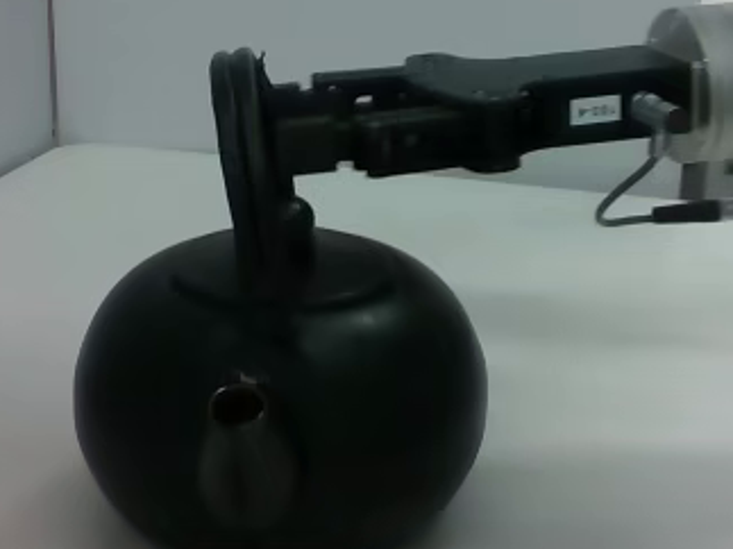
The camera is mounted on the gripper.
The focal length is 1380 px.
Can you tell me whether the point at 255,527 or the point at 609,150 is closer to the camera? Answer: the point at 255,527
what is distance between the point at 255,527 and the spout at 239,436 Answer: 34 mm
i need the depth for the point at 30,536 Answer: 455 mm
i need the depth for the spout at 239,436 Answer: 384 mm
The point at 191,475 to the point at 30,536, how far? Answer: 85 mm
